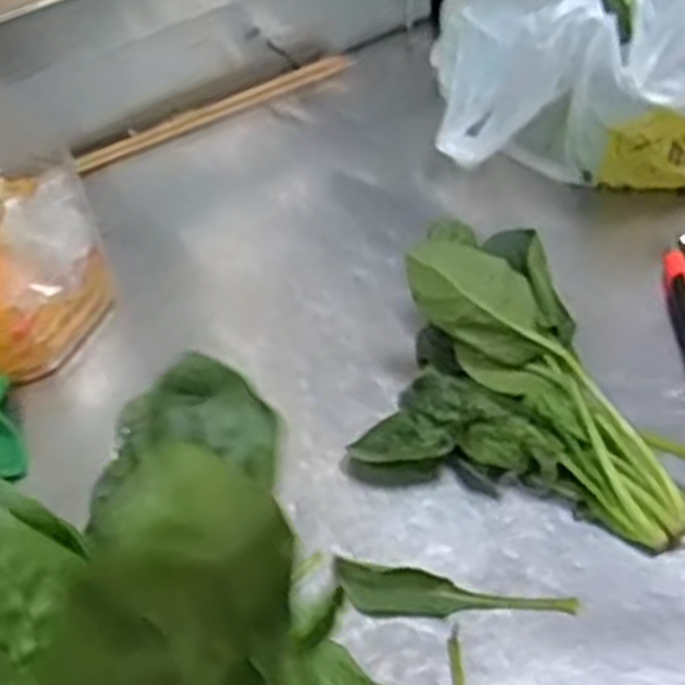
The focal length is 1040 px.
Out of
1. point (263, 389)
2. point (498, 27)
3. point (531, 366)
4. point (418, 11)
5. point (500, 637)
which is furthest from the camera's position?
point (418, 11)

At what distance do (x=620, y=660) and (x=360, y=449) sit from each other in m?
0.174

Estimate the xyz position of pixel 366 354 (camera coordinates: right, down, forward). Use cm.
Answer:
(1.5, 0.8, 63.0)

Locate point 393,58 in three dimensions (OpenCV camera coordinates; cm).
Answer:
(3.9, -21.9, 83.2)

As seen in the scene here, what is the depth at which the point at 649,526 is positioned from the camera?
517mm

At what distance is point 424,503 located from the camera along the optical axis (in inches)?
21.62

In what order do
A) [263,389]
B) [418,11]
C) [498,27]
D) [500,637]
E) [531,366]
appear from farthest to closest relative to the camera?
[418,11], [498,27], [263,389], [531,366], [500,637]

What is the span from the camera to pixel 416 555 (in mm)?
522

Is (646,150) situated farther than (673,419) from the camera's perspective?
Yes

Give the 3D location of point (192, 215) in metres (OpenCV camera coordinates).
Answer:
(-0.096, -0.080, 0.674)

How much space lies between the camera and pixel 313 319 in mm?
647

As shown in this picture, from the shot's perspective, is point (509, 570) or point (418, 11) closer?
point (509, 570)

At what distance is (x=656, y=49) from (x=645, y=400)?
0.201 m

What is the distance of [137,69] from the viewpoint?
28.91 inches

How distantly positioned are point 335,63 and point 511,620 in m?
0.481

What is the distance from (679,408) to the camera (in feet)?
1.917

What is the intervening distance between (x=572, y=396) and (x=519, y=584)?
10.2 centimetres

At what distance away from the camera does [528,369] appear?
1.821 ft

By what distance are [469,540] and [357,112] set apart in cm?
36.9

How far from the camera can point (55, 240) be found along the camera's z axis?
23.92 inches

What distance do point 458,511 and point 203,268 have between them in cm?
22.9

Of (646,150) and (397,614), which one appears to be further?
(646,150)

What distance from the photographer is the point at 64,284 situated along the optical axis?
617 millimetres
